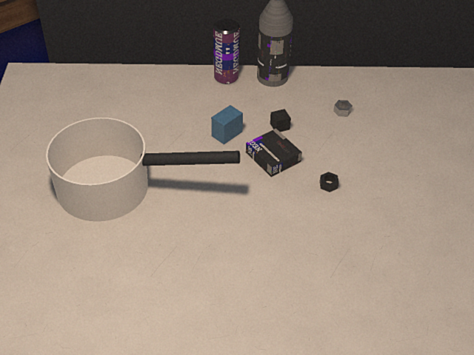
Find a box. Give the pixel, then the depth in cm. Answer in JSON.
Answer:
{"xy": [273, 152], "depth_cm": 132.7}

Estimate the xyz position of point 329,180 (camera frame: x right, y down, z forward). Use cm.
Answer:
(17.1, 0.5, 131.3)

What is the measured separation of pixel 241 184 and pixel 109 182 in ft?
0.842

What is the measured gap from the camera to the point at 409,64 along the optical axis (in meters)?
1.953

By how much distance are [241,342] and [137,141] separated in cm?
42.0

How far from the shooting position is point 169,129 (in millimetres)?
1408

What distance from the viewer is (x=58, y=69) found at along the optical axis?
5.054 feet

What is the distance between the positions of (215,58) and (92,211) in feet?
1.463

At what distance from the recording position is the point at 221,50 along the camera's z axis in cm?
144.7

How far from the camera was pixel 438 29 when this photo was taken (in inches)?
73.62

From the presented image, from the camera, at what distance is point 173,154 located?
120.8 cm

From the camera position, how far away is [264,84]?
1.510 metres

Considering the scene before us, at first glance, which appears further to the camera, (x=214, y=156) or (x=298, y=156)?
(x=298, y=156)

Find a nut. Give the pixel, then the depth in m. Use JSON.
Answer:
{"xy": [343, 108], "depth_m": 1.461}

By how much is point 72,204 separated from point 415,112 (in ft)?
2.343

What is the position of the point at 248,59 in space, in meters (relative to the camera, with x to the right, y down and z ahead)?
(0.031, -0.323, 1.941)

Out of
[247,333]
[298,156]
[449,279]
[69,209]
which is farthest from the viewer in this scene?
[298,156]

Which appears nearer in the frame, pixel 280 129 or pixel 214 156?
pixel 214 156

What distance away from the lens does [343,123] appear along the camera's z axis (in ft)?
4.684
